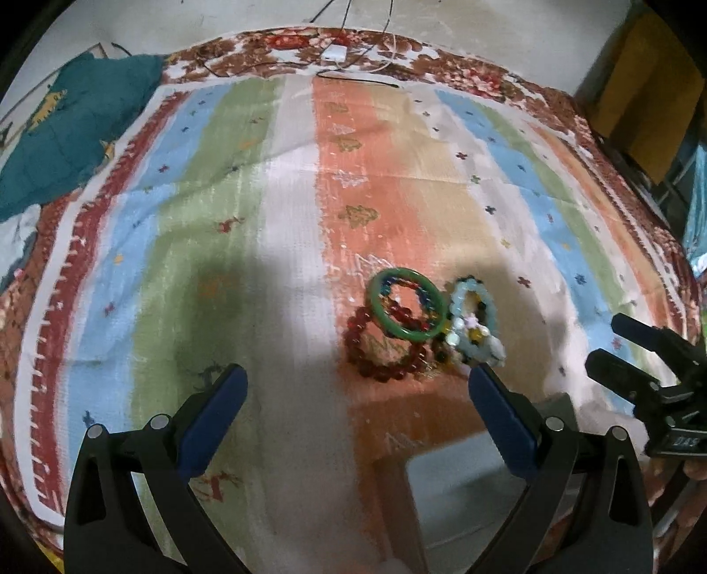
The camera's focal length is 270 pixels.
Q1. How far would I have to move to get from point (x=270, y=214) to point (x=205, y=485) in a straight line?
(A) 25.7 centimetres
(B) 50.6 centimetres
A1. A

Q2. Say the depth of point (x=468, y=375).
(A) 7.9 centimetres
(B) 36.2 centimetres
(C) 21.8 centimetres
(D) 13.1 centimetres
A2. C

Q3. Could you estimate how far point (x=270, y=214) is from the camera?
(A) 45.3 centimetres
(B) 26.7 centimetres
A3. B

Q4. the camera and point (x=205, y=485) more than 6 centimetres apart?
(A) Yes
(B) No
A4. A

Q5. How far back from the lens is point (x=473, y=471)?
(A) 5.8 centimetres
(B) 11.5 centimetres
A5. B

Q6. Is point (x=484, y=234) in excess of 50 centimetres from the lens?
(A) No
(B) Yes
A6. A

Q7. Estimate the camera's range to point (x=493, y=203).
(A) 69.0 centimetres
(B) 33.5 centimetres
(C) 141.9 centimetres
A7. B

